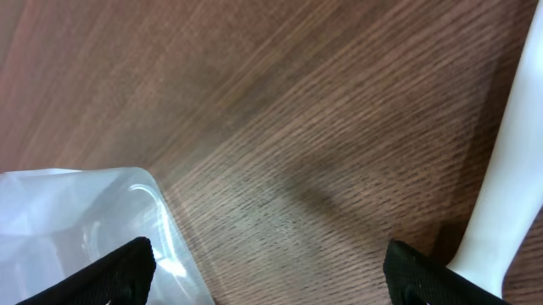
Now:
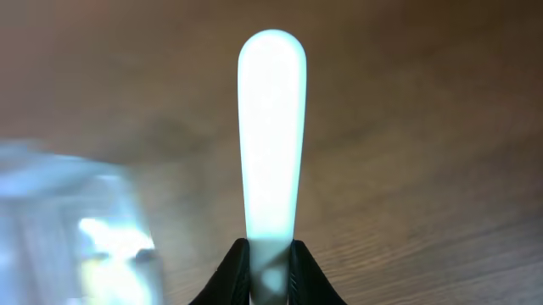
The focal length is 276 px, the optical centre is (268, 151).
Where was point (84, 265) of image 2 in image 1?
out of view
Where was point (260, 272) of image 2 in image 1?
moved
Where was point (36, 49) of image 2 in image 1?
[35, 30]
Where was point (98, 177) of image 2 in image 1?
[125, 189]
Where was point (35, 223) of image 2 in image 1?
[82, 258]
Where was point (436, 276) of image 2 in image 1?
out of view
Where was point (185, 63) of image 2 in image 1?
out of view
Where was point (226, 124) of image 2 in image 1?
[306, 34]
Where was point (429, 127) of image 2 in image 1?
out of view
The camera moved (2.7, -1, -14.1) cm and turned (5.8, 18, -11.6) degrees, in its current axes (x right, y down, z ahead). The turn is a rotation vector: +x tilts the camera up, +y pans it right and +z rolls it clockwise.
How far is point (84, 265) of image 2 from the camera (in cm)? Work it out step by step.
Match in image 1: out of view, so can't triangulate
Depth by eye ~ 27.4 cm
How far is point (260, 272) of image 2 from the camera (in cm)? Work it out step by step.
Match in image 1: it moved, so can't triangulate
Depth by eye ~ 8.6 cm
